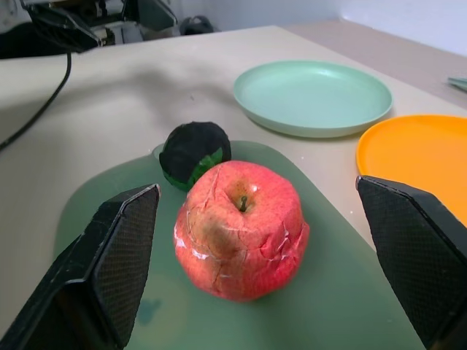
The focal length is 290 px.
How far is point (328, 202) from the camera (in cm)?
23.7
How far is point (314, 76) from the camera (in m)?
0.432
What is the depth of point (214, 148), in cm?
22.3
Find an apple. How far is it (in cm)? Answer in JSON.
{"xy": [241, 230], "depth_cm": 14.2}
